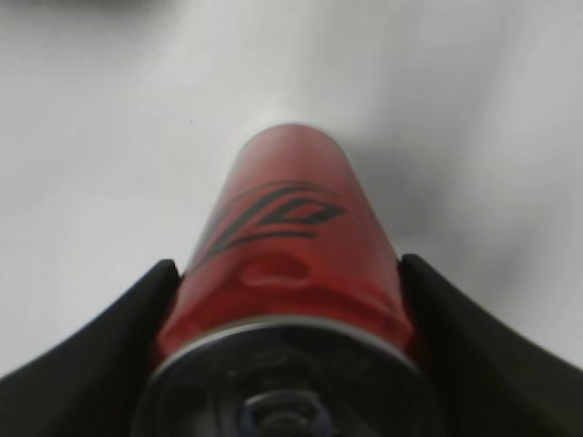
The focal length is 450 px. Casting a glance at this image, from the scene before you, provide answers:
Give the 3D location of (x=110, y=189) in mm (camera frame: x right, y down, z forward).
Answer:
(-86, -6, 210)

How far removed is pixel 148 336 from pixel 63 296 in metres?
0.17

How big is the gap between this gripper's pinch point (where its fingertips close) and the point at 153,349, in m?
0.04

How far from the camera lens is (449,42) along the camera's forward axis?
0.19m

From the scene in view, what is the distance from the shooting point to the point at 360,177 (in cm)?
20.8

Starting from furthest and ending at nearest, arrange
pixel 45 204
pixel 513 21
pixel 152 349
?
pixel 45 204 > pixel 513 21 > pixel 152 349

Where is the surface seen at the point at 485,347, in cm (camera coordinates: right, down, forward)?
(3.3, 2.5, 7.8)

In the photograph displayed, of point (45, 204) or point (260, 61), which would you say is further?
point (45, 204)

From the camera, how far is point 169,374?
77mm

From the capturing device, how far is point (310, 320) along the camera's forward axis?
74 mm

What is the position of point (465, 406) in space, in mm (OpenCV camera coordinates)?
(30, 36, 80)

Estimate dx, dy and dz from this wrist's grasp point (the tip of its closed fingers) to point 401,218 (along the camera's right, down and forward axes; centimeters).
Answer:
(5.3, -1.7, 9.5)

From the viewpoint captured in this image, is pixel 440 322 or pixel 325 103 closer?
pixel 440 322

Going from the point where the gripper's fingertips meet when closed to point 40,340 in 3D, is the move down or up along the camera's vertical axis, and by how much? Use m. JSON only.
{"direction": "down", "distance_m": 0.049}

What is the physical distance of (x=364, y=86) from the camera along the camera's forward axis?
193mm

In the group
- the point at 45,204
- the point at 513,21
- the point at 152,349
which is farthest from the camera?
the point at 45,204

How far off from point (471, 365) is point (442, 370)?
1.4cm

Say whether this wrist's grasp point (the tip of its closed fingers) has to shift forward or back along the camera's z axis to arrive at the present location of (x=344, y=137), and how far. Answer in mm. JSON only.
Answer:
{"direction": "forward", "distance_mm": 80}

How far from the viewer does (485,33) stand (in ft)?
0.61

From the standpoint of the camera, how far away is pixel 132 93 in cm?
19.4

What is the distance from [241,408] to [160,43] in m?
0.15

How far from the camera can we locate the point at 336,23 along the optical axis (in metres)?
0.18

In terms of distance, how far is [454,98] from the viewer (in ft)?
0.64

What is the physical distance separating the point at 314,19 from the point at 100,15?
0.285 ft

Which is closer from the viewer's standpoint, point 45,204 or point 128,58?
point 128,58

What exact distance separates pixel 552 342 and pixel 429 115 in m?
0.15

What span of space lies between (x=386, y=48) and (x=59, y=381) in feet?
0.55
